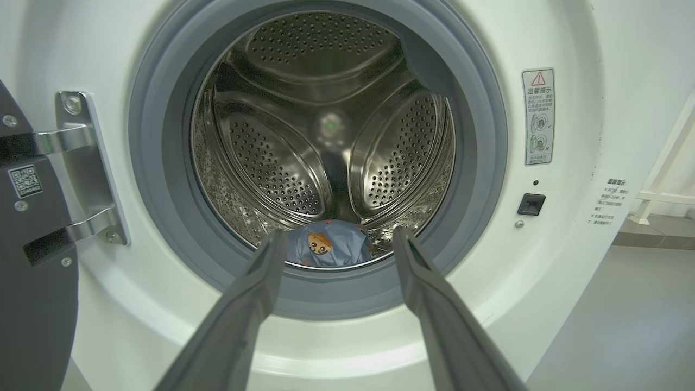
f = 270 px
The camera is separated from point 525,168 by 23.9 centimeters.
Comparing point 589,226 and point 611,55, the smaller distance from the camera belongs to point 611,55.
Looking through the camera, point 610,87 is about 19.5 centimeters away.
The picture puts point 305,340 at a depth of 31.7 centimeters.
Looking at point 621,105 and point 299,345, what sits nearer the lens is point 621,105.
